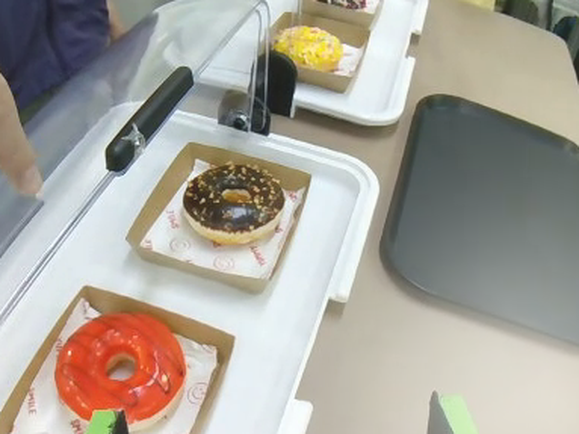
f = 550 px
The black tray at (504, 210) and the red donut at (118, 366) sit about 438 millimeters from each other.
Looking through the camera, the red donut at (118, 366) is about 383 millimeters away.
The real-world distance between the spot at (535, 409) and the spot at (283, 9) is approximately 691 millimeters.
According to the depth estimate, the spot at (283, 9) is 848 millimeters from the camera.
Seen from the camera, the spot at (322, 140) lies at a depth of 634 millimeters.
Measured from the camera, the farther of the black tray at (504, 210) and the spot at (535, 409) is the black tray at (504, 210).
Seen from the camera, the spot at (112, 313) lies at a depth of 393 millimeters.
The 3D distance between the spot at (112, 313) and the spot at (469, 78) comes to 632 millimeters.
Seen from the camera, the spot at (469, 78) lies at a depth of 785 millimeters.
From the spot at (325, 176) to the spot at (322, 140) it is 78 millimeters.
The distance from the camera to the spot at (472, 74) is 794 millimeters.
